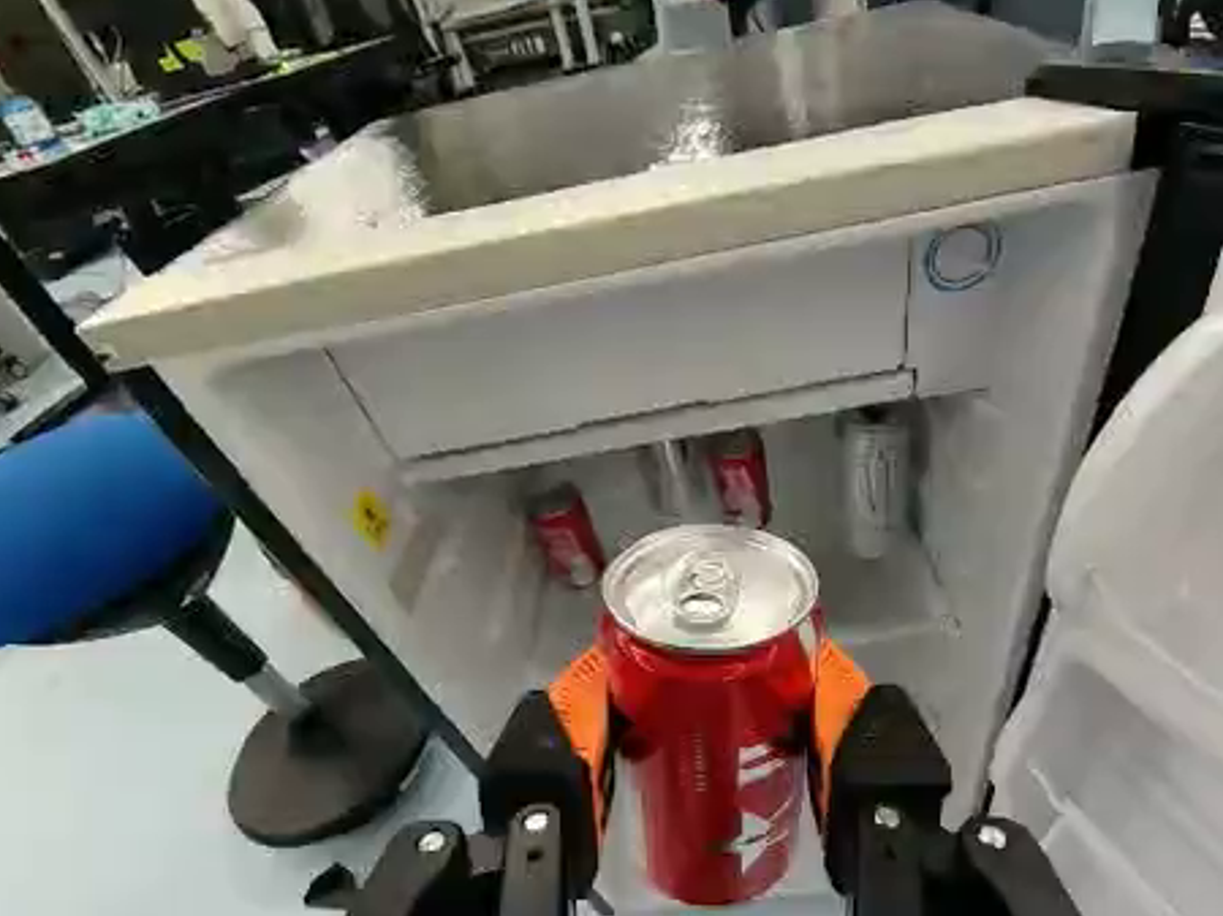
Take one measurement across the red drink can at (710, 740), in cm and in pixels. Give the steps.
Actual span: about 12.2 cm
Edge pixels: (710, 525), (710, 903)
Span in pixels = 903 - 525 = 378 px
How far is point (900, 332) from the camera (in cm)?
37.9
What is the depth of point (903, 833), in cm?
12.5
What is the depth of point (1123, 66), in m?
0.236
